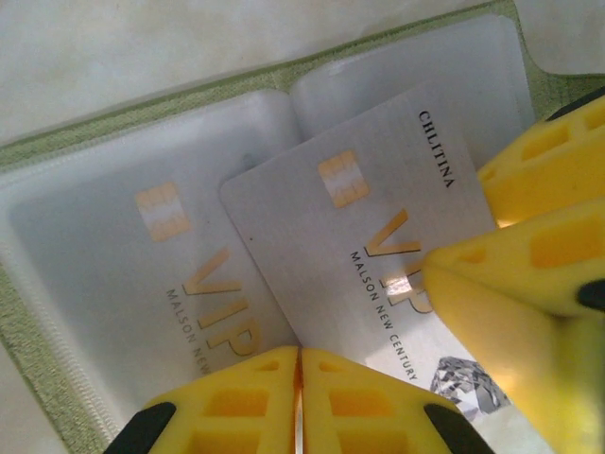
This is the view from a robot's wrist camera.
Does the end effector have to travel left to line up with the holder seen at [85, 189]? Yes.
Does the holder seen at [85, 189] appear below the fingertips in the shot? No.
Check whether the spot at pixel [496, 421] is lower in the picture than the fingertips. Yes.
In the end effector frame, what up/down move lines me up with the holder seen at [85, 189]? Up by 4.5 centimetres.
